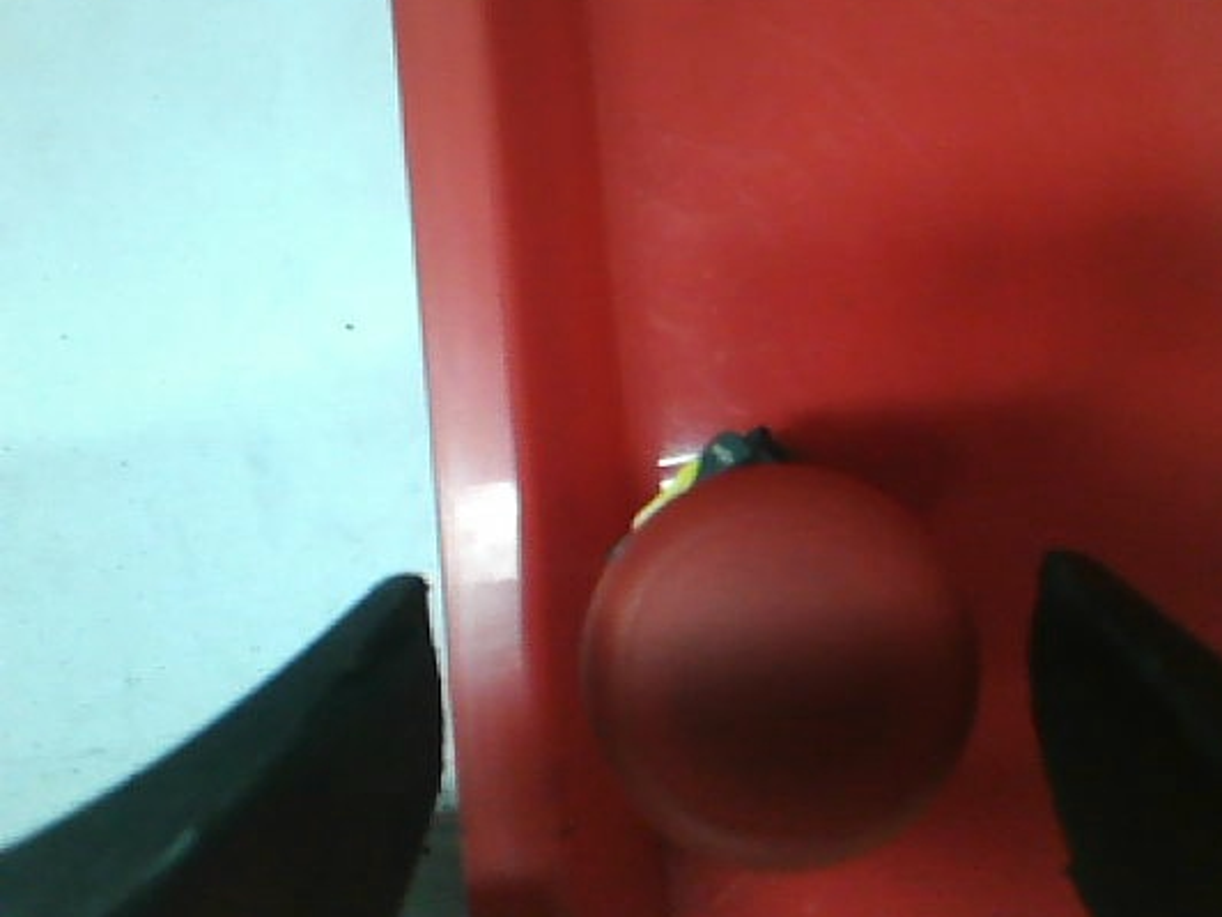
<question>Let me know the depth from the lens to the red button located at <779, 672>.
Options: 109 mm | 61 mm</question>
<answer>109 mm</answer>
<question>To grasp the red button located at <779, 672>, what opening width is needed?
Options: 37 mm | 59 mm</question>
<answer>37 mm</answer>
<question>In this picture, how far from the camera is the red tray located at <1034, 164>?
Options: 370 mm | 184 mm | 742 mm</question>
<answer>184 mm</answer>
